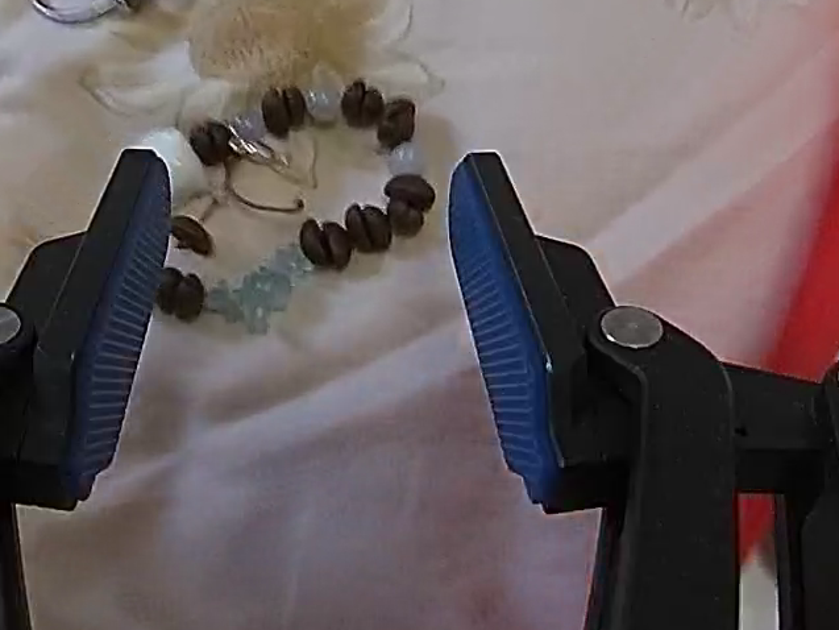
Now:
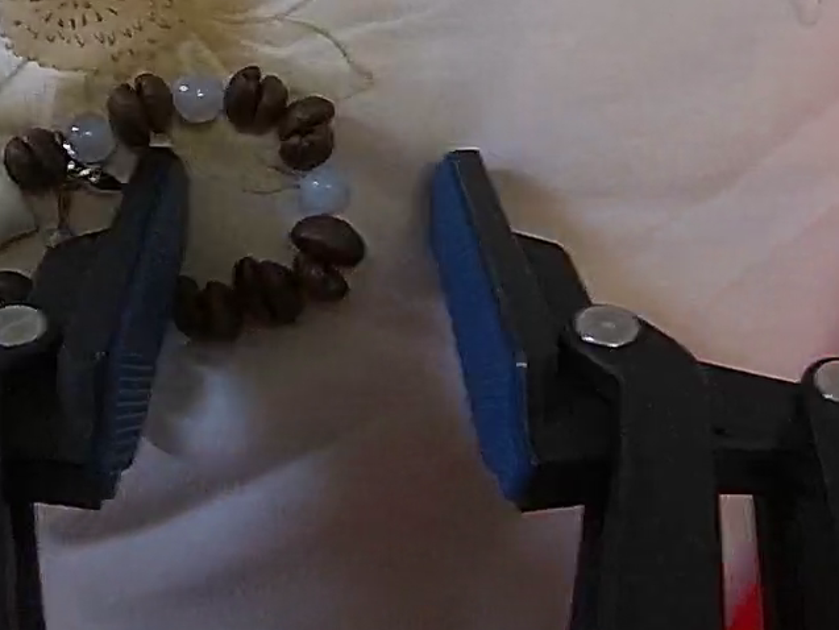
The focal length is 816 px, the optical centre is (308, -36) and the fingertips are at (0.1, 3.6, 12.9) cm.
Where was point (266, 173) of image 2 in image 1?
[369, 153]
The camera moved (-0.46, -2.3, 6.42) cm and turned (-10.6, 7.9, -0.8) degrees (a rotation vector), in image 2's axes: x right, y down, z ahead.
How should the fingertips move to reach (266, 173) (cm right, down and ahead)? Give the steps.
In image 1: (369, 153)
Lens distortion: small
Corrected for the turn = (369, 153) rotated by (10.6, -7.9, 0.8) degrees = (254, -1)
Parallax in y = -1 − 173 = -174 px
Pixels from centre = -1 − (-36) = 35 px
Depth = (focal length × move down − pixels from centre × move ahead) ÷ parallax = (816 × (-2.3) − 35 × 6.42) ÷ (-174) = (-1876.8 − 224.7) ÷ (-174) = -2101.5 ÷ (-174) = 12.1 cm
Right of the camera = (x − centre x) × depth ÷ focal length = (266 − 308) × 12.1 ÷ 816 = -0.6 cm
Down from the camera = (y − centre y) × depth ÷ focal length = (173 − (-36)) × 12.1 ÷ 816 = 3.1 cm
From the fingertips = (right, down, depth) − fingertips = (-0.6, 3.1, 12.1) − (0.1, 3.6, 12.9) = (-0.7, -0.5, -0.8) cm
Is that point where the fingertips would close? yes
